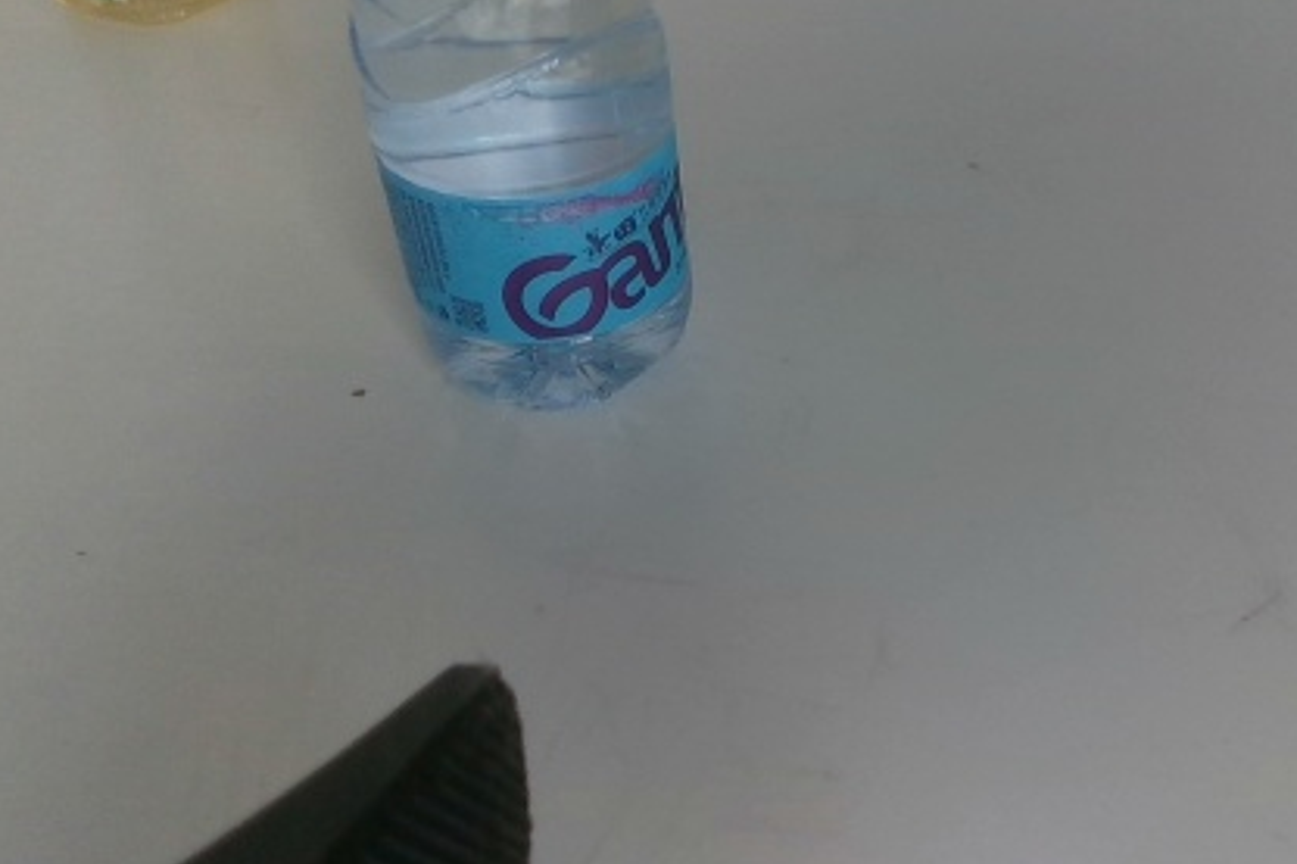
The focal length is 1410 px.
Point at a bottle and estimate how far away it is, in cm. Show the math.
Position in the image: (506, 29)
Opposite edges: (368, 125), (668, 93)
Span in the image = √((668 − 368)² + (125 − 93)²) = 302 px
Actual span ≈ 6.3 cm
Depth = focal length × actual span / span in the image = 1410 × 6.3 / 302 = 29.4 cm
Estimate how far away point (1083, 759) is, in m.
0.268
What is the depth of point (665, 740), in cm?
26.9
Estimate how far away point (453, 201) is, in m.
0.292
